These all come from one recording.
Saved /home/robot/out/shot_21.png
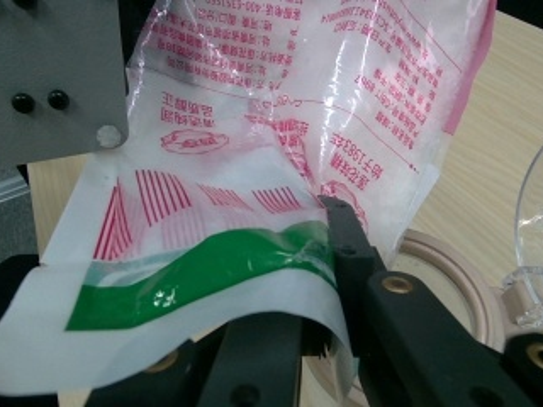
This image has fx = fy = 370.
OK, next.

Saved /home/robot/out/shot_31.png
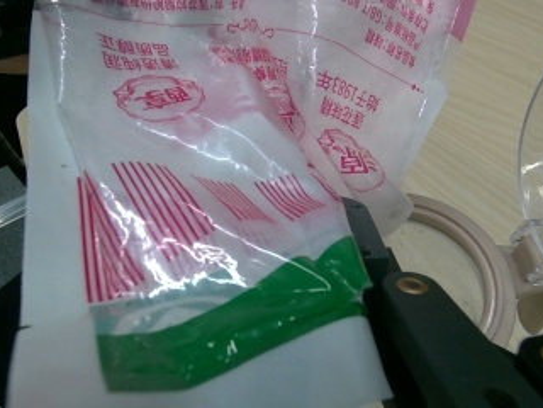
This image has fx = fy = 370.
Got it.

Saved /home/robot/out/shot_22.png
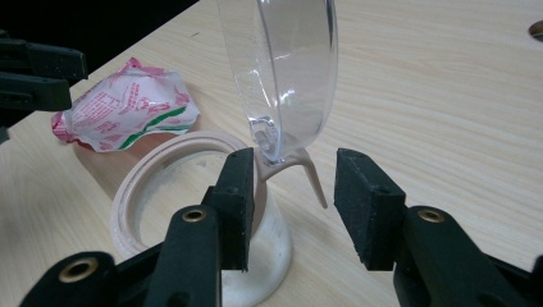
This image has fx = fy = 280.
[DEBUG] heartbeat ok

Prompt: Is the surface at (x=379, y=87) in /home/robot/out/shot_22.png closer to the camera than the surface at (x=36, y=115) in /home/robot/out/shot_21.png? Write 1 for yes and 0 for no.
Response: 0

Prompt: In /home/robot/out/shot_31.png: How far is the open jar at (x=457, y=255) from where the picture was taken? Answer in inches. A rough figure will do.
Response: 6

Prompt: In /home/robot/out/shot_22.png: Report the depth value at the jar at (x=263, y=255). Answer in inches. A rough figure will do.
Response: 8

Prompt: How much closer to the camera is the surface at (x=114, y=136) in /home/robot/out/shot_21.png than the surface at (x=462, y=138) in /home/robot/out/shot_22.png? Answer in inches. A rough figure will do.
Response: 5

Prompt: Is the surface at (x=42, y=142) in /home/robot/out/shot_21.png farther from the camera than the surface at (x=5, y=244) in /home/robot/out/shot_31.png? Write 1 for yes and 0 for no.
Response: 0

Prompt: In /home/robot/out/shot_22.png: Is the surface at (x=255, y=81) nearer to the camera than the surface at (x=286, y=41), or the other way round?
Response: surface at (x=286, y=41)

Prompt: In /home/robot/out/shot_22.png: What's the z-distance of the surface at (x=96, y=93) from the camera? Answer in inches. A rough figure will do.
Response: 13

